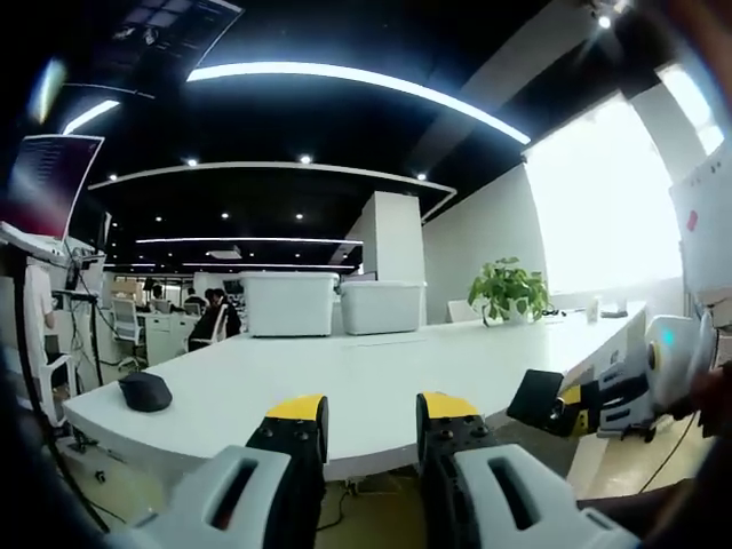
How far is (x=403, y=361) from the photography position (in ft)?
1.600

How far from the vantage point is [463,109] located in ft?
5.590

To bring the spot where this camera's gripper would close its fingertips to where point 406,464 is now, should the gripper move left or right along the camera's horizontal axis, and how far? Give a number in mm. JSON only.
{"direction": "right", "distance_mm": 30}

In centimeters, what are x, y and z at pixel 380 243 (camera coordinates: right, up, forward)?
(9.7, 51.3, 337.7)

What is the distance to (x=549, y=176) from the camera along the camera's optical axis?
207.6cm

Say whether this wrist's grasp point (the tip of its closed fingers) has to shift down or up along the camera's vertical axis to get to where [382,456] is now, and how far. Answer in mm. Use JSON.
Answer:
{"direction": "down", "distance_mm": 86}

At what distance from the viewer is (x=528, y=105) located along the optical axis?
5.602ft

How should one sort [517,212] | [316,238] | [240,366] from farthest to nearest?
[316,238], [517,212], [240,366]

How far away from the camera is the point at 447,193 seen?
3.816 metres

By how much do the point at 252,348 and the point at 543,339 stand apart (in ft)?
2.819

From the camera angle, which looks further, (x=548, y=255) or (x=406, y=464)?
(x=548, y=255)

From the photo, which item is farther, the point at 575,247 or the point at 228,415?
the point at 575,247

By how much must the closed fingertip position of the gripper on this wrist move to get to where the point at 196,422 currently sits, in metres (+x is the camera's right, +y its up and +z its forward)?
(-0.171, -0.090, 0.031)

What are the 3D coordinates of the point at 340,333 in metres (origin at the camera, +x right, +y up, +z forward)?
(-0.158, -0.257, 1.118)

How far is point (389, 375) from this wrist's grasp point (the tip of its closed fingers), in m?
0.287

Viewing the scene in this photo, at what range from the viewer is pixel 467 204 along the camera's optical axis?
11.920ft

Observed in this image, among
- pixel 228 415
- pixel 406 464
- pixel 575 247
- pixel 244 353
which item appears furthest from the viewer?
pixel 575 247

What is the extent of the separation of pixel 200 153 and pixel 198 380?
3380 mm

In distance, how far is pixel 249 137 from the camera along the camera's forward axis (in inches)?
89.75

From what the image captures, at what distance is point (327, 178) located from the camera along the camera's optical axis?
11.075 ft

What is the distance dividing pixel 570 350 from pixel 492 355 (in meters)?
0.179

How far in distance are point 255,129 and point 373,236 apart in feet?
7.333

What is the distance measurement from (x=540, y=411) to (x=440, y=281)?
168.35 inches

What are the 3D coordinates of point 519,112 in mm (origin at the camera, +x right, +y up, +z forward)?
(1656, 1885, 1845)

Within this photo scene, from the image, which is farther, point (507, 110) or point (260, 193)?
point (260, 193)

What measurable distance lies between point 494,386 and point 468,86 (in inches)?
100.12

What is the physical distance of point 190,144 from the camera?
2.045 metres
